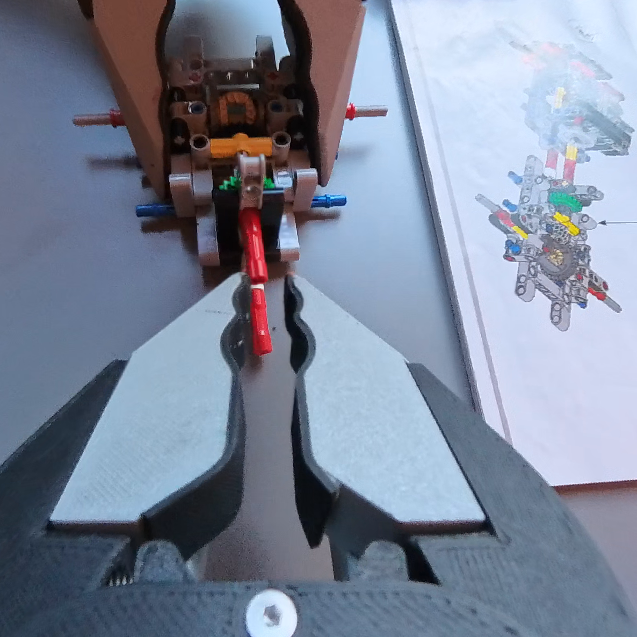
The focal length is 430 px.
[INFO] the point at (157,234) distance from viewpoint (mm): 175
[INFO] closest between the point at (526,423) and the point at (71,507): point at (71,507)
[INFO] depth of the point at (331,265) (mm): 184
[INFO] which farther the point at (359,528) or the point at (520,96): point at (520,96)
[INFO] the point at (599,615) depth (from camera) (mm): 58
